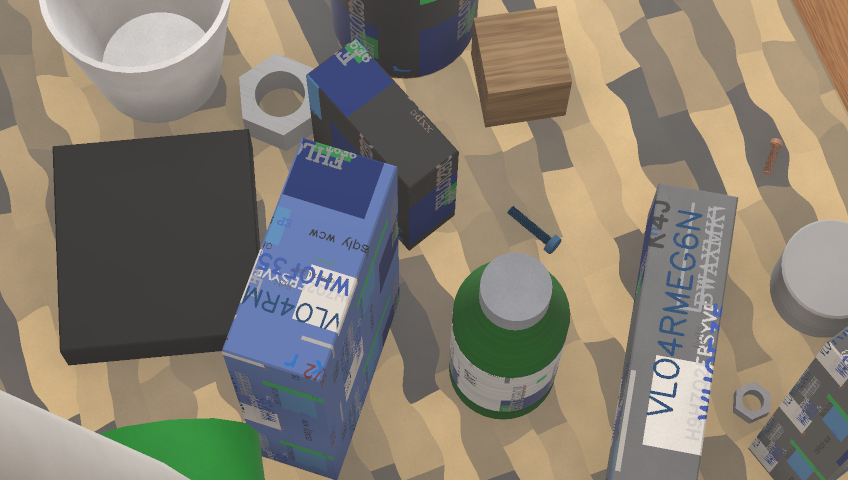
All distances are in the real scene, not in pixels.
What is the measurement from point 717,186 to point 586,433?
143mm

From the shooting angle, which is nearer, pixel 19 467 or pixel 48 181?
pixel 19 467

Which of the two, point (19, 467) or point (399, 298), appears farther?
point (399, 298)

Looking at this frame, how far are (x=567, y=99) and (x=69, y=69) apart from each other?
251 millimetres

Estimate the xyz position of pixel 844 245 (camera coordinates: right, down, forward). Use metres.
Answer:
(0.198, 0.003, 0.874)

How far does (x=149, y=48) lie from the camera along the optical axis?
93.7cm

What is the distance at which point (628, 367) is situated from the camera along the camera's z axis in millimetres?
848

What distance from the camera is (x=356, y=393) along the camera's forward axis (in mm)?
836

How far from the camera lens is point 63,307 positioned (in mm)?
869

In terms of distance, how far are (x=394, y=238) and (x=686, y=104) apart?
8.22 inches

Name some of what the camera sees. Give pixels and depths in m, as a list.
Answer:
- box (317, 307): 0.713 m

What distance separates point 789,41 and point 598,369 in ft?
0.66

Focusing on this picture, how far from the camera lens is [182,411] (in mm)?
878

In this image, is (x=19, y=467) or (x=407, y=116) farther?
(x=407, y=116)

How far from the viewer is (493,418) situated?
0.88 m

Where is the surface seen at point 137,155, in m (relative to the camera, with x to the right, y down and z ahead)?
(-0.138, -0.041, 0.895)

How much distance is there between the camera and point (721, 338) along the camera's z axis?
2.927 feet

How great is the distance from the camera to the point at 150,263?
0.88 meters
